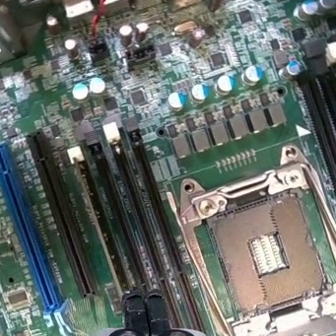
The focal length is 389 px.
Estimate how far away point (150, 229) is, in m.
0.202
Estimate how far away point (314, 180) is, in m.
0.198
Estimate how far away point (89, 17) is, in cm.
19.7
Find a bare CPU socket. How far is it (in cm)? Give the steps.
Pixel: (267, 252)
Endpoints: (251, 204), (285, 305)
Span in the image = sqrt((285 - 251)^2 + (305 - 204)^2) = 107 px
Physical span ≈ 5.6 cm
Distance from the camera = focal length * physical span / span in the image = 389 * 5.6 / 107 = 20.4 cm
